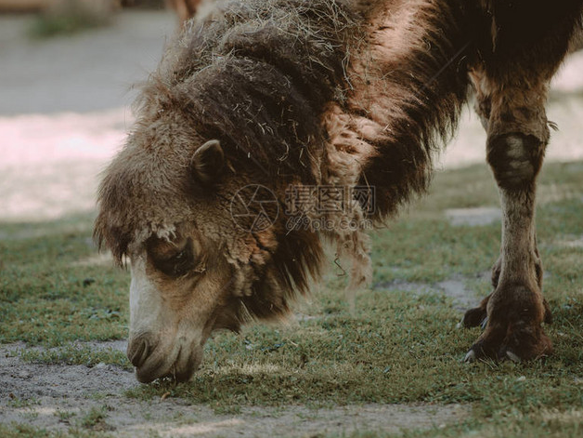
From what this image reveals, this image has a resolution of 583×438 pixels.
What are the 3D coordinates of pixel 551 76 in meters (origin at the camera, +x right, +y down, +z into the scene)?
(1.26, -0.69, 7.92)

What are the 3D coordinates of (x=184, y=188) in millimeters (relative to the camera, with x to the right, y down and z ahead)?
(-424, -121, 6503)

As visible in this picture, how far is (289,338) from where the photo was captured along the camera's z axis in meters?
8.13

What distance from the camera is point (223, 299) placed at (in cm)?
683

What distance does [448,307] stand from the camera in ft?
29.5

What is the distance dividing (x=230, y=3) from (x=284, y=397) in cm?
177

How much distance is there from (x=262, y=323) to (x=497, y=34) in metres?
1.68

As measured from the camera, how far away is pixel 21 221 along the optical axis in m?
15.1

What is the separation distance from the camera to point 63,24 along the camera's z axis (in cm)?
3686

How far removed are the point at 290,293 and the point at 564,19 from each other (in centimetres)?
177

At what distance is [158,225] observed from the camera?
6.45m

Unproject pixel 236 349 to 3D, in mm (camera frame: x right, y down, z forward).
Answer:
(-268, 629, 7967)

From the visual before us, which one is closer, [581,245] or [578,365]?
[578,365]

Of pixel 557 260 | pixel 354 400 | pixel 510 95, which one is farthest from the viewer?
pixel 557 260

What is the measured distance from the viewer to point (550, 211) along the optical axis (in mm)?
12860

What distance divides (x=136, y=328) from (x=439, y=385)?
4.06 feet

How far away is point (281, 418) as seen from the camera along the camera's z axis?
6.21 meters

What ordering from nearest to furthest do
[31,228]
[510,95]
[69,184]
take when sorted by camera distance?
[510,95]
[31,228]
[69,184]

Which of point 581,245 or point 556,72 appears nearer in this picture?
point 556,72

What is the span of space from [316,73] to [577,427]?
1.95 metres

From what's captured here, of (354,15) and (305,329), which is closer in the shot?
(354,15)

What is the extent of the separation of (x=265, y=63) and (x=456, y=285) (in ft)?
11.7

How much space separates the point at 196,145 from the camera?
6.56m
